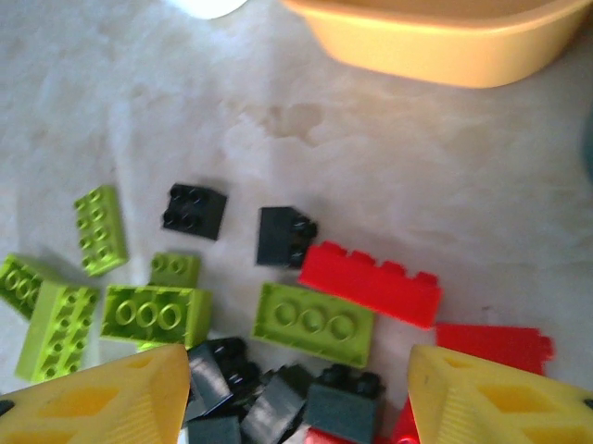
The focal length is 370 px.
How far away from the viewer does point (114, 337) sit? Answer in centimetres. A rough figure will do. ~21 cm.
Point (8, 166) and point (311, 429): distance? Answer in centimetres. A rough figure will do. ~36 cm.
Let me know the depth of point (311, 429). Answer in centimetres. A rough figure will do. ~16 cm.
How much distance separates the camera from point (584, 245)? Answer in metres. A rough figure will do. ~0.16 m.
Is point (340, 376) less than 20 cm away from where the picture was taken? Yes.
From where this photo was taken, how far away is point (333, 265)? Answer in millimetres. ~173 mm.
